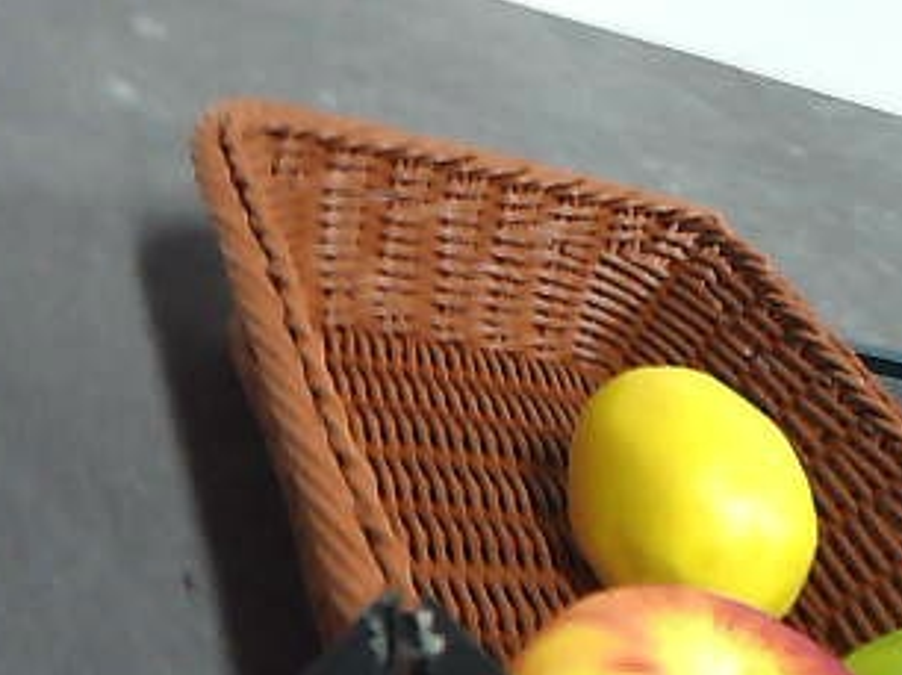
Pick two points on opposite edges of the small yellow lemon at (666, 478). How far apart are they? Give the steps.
Physical span ≈ 6.0 cm
Endpoints: (571, 460), (814, 507)
Span in pixels = √((814 - 571)² + (507 - 460)²) = 248 px
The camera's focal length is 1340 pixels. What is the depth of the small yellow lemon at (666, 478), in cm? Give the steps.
Depth = focal length · physical span / span in pixels = 1340 · 6.0 / 248 = 32.4 cm
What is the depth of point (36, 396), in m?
0.341
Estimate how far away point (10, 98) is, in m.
0.467
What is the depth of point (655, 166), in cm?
67.5
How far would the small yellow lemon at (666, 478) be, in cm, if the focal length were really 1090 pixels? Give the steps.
Depth = focal length · physical span / span in pixels = 1090 · 6.0 / 248 = 26.4 cm
